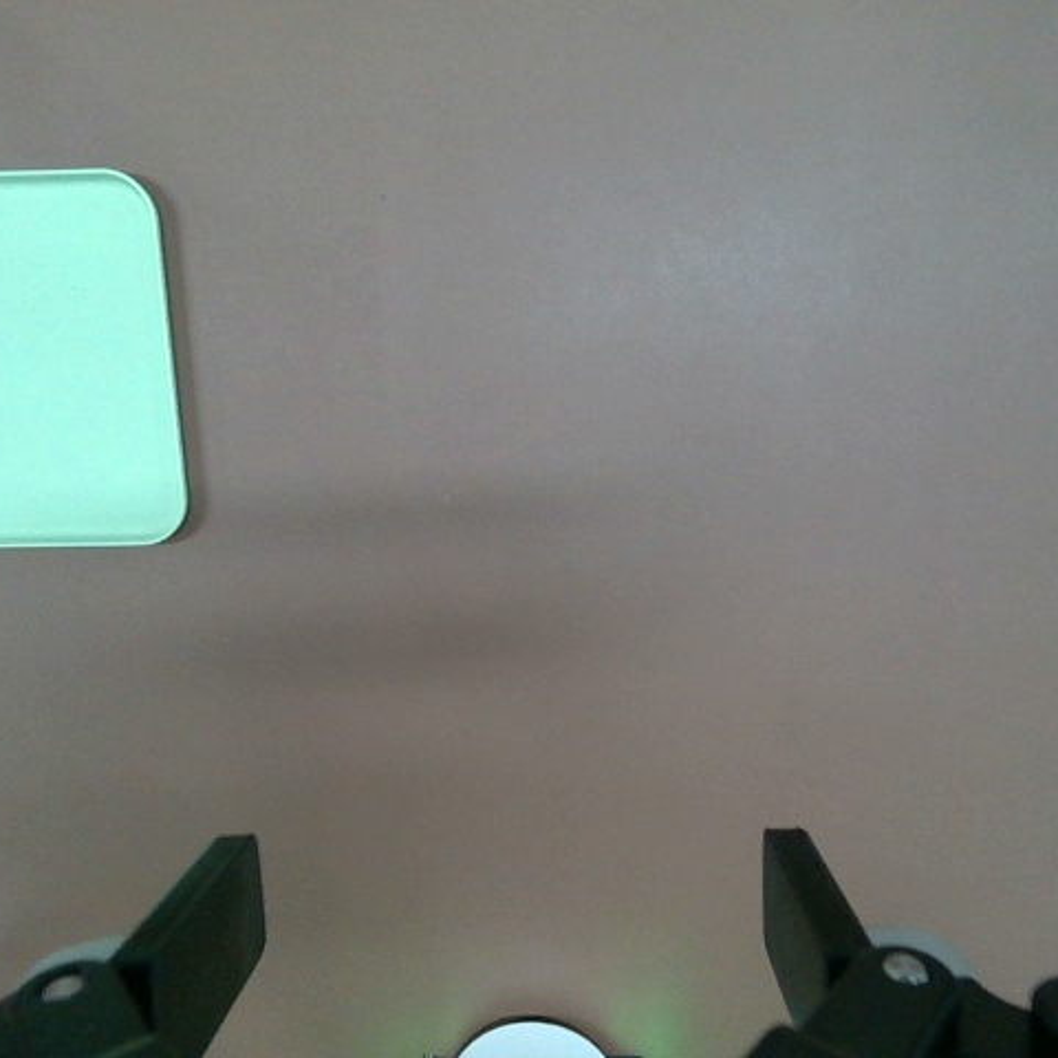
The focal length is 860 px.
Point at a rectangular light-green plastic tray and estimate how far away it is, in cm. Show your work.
Position in the image: (18, 386)
Opposite edges: (18, 173), (23, 546)
Span in pixels = sqrt((23 - 18)^2 + (546 - 173)^2) = 373 px
Real span ≈ 27.0 cm
Distance = focal length * real span / span in pixels = 860 * 27.0 / 373 = 62.3 cm
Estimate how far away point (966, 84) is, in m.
0.57
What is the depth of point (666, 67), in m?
0.57
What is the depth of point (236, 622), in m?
0.66
